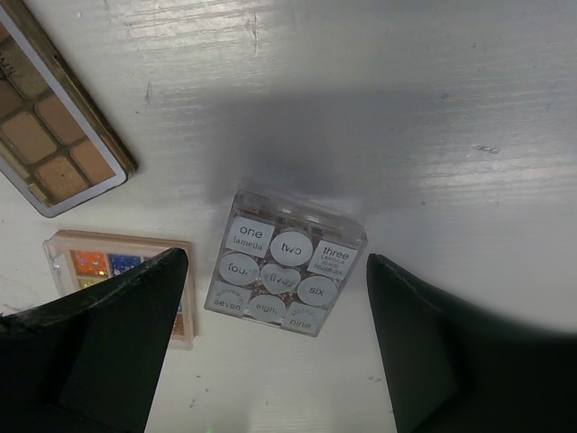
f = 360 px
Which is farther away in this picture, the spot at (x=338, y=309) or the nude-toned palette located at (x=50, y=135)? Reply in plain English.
The spot at (x=338, y=309), it's more distant.
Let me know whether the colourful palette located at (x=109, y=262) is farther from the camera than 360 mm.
nope
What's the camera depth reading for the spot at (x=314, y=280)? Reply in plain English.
Roughly 177 mm.
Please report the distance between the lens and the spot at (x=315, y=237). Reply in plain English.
It's 166 mm away.
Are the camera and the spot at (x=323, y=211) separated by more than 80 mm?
yep
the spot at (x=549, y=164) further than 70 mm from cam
yep
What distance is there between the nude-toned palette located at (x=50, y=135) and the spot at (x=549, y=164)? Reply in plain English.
Somewhere around 214 mm.
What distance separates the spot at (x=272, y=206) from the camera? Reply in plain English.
I'd estimate 168 mm.
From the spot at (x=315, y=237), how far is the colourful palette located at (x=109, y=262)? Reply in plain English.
~108 mm
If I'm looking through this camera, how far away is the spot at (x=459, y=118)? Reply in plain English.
Roughly 144 mm.
